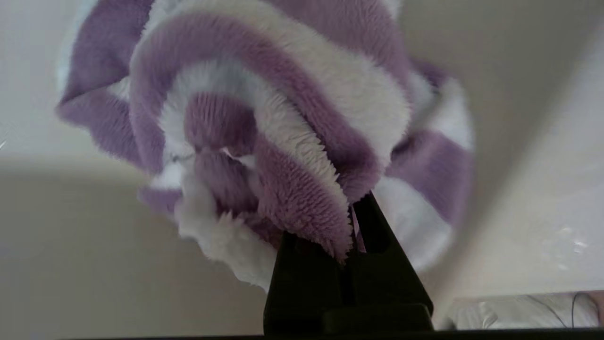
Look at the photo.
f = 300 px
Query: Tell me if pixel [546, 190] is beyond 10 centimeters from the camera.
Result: Yep
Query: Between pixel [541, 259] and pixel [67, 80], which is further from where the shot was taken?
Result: pixel [541, 259]
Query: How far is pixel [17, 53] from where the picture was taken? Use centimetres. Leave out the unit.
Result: 14.4
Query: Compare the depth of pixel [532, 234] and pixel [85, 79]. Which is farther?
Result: pixel [532, 234]
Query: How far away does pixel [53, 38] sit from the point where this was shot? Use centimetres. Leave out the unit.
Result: 14.2
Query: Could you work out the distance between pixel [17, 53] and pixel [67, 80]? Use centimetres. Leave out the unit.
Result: 3.3
